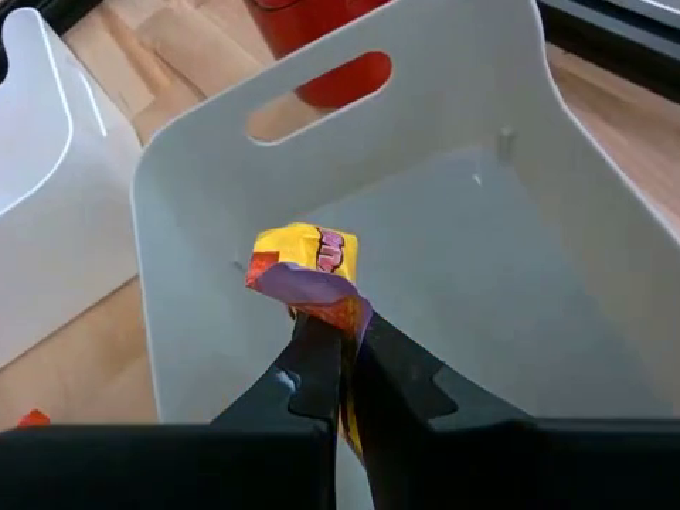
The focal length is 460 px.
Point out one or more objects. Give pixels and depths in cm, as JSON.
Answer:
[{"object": "yellow candy", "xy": [302, 262], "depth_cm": 10.3}]

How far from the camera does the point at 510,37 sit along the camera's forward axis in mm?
149

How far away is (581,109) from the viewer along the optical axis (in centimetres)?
20.6

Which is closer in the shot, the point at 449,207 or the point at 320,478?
the point at 320,478

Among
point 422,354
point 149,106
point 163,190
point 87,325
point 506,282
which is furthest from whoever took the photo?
point 149,106

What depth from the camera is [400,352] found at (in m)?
0.083

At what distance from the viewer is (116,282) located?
0.233 metres

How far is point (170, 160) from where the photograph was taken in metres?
0.162

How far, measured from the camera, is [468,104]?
0.614 feet

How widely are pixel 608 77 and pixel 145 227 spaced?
203 millimetres

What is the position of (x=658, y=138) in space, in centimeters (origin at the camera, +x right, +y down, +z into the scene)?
(12.6, -4.7, 19.2)

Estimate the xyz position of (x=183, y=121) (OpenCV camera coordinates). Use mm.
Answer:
(-55, -47, 158)

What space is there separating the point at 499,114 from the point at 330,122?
0.065m

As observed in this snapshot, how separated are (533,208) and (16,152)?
0.299 metres

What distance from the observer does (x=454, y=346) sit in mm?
180

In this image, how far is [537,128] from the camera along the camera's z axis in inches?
6.37

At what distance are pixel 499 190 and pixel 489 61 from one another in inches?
2.13

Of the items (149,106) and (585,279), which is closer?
(585,279)
